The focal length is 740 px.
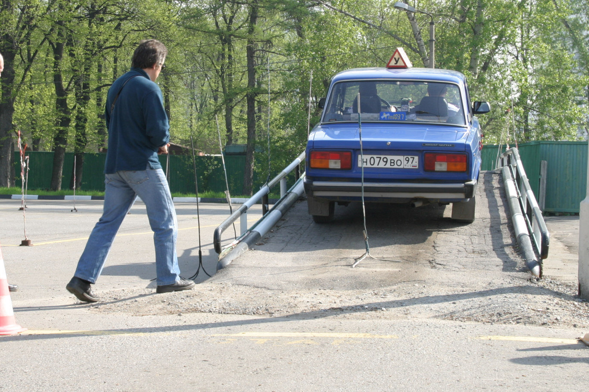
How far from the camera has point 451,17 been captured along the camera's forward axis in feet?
106

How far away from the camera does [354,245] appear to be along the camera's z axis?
8435mm

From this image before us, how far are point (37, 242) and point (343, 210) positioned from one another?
4.72 m

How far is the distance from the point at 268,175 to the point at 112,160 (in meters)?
6.20

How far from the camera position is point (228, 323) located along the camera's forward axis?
547 cm

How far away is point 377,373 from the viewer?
4.20 meters

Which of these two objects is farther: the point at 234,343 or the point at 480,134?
the point at 480,134

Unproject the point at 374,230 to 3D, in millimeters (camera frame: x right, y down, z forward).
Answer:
(967, 418, 9107)

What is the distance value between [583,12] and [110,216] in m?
41.9

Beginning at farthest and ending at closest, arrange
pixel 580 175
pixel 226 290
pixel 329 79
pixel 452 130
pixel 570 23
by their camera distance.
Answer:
pixel 570 23
pixel 329 79
pixel 580 175
pixel 452 130
pixel 226 290

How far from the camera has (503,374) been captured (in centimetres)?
425

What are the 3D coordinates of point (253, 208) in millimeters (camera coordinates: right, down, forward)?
(-1327, 403, 23712)

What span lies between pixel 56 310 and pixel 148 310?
74cm

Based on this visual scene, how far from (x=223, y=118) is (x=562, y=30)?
871 inches

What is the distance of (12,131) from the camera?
3296cm

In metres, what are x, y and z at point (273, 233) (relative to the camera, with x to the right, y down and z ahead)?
(-0.26, 0.46, 9.08)

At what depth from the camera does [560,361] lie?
4575mm

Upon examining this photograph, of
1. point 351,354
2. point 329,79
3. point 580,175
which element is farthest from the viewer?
point 329,79

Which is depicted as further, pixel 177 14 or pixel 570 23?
pixel 570 23

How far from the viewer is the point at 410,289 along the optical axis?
659cm

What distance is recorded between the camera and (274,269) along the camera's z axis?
739 centimetres

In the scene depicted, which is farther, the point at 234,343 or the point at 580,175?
the point at 580,175

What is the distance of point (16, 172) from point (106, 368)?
1685 inches
